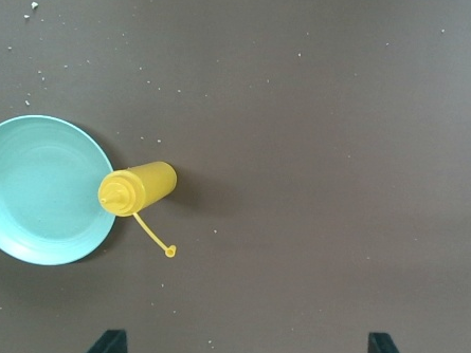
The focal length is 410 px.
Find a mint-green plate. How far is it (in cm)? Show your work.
Location: (37, 169)
Edges: (36, 115), (42, 264)
Size in pixels = √((42 − 36)² + (264 − 115)²) = 149 px
Actual size ≈ 19.7 cm
Depth = focal length × actual size / size in pixels = 410 × 19.7 / 149 = 54.2 cm
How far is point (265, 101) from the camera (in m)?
0.54
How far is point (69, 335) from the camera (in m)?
0.59
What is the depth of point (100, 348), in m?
0.13
